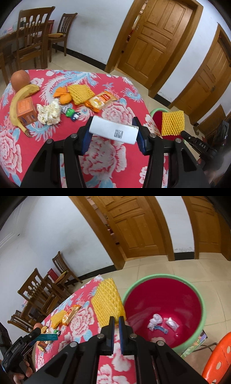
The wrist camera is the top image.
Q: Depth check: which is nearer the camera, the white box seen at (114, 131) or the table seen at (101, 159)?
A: The white box.
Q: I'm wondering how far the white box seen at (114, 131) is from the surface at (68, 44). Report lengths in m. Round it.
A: 1.97 metres.
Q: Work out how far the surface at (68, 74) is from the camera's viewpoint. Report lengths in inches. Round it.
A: 12 inches.
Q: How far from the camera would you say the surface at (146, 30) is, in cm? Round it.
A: 115 centimetres.
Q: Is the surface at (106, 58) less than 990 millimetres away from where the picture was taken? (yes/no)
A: No.
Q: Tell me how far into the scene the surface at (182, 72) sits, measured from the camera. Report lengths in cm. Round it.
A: 102 centimetres.
